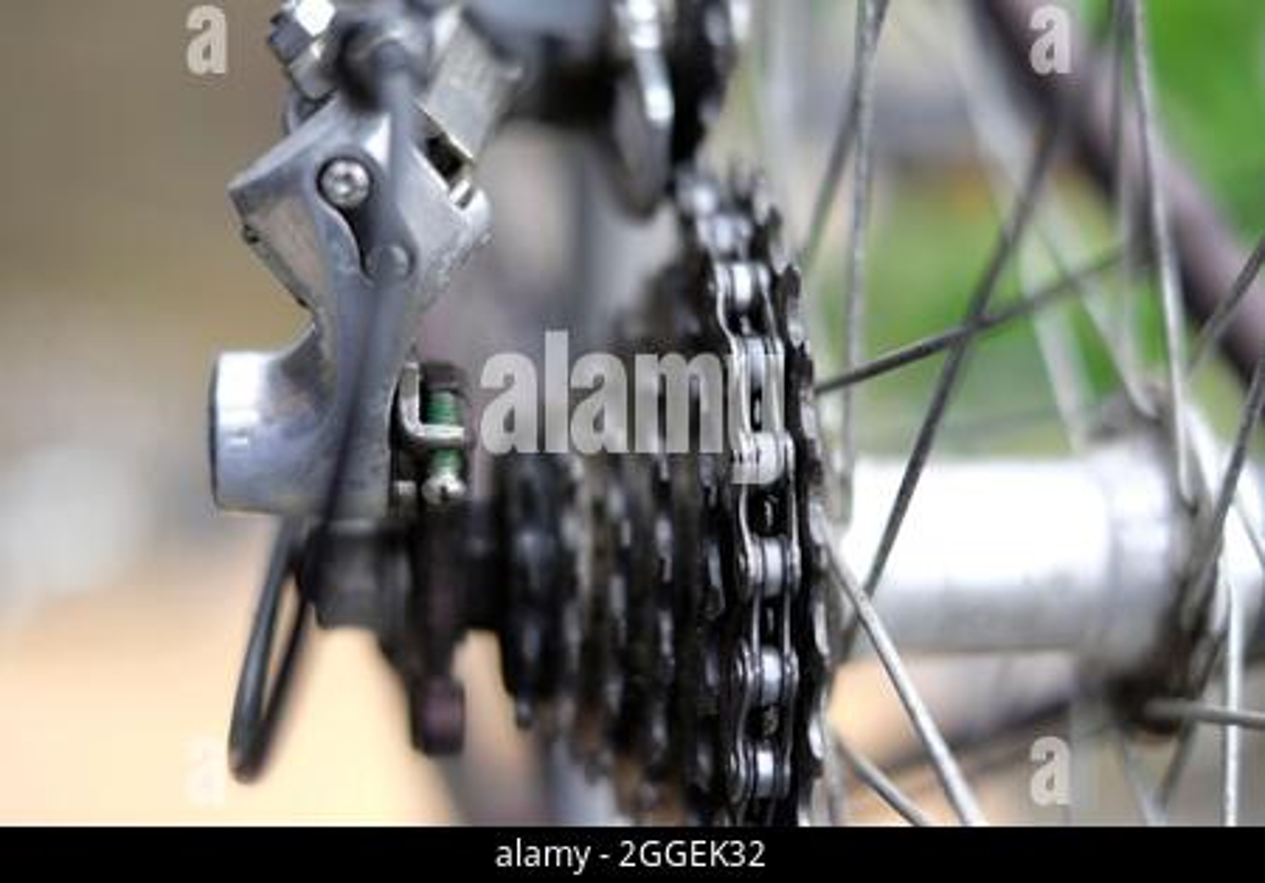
How long is the green screw at <445, 456> physically? Answer: ~1.4 centimetres
Width across the green screw at <445, 456>, please. Answer: ~0.4 centimetres
how far away is the wheel spoke at <959, 355> from the camera in this shot Answer: ~38.2 centimetres
